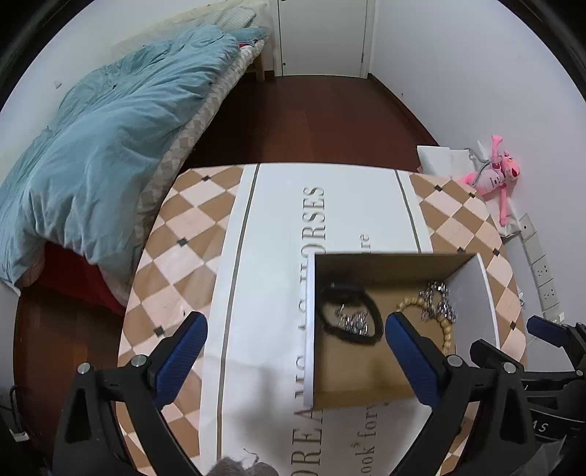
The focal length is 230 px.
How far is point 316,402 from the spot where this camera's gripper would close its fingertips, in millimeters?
80

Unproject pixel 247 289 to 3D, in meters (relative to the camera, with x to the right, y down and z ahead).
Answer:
(-0.051, 0.044, 0.239)

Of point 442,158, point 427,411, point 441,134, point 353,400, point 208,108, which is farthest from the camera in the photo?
point 441,134

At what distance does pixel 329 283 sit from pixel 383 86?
6.809ft

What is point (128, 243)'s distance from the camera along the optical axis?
265mm

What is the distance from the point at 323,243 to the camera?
266 mm

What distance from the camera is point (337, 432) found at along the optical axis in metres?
0.160

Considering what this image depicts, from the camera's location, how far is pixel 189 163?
1052 millimetres

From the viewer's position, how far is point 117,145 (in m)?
0.234

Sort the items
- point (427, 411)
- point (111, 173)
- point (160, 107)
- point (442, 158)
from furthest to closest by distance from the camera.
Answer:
point (442, 158) > point (160, 107) > point (111, 173) > point (427, 411)

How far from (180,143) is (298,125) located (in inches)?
37.85

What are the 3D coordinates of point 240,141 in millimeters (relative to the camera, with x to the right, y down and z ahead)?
(-299, -598, 1129)

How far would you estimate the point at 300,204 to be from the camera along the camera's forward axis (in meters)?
0.296

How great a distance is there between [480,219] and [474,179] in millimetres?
519

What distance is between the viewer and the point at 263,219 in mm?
286

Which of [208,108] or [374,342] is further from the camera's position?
[208,108]

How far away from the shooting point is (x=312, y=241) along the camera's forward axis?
0.267 m

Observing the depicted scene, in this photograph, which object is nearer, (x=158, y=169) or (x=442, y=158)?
(x=158, y=169)

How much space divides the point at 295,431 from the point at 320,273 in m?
0.160

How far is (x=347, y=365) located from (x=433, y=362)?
151mm

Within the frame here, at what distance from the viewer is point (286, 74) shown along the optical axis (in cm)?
173.3

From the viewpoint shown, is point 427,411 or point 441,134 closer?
point 427,411

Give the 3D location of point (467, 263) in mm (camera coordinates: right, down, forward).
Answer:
(185, 16, 187)

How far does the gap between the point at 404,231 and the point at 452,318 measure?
129 millimetres

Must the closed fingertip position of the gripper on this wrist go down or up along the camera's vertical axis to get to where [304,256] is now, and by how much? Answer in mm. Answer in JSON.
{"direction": "up", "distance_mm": 26}

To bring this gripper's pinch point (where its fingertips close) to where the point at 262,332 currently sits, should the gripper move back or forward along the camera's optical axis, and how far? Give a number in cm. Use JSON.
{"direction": "forward", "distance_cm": 8.5}

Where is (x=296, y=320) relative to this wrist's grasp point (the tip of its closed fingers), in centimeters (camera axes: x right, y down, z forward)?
(0.3, 3.9, 9.0)
